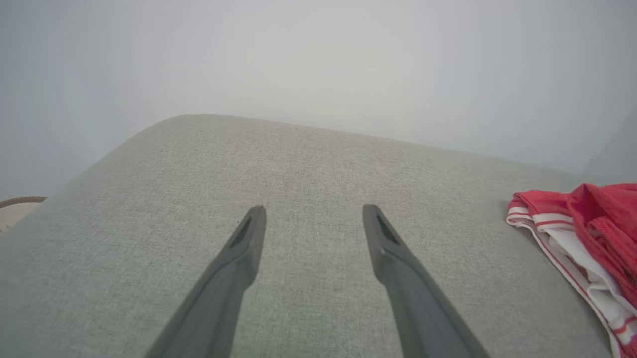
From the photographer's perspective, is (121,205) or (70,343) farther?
(121,205)

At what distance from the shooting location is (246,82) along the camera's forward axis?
22.11 inches

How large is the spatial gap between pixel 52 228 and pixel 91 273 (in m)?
0.078

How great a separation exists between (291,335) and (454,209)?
0.186 m

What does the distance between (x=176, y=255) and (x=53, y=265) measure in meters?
0.093

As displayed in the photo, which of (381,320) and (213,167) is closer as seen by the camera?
(381,320)

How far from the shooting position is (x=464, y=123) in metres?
0.593

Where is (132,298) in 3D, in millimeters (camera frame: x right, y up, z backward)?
(-127, -87, -162)

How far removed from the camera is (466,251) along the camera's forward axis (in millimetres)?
202

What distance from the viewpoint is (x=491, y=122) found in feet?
1.930

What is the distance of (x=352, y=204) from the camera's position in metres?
0.236

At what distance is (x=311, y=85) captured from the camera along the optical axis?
557mm

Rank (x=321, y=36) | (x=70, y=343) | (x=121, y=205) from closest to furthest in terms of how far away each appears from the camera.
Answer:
(x=70, y=343) < (x=121, y=205) < (x=321, y=36)

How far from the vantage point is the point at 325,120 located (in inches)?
23.87

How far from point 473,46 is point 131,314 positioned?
2.160 feet

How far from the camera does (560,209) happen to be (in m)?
0.238

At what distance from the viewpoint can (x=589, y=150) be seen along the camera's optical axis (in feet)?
2.017

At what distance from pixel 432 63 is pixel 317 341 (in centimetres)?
55.5

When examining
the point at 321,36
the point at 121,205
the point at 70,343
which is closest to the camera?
the point at 70,343

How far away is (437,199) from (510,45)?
1.525 feet

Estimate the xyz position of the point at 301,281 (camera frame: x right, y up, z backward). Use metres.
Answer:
(-0.011, -0.080, -0.178)

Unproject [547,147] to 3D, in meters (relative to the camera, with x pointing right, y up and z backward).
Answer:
(0.608, 0.066, -0.620)

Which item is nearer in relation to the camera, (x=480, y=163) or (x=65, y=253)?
(x=65, y=253)
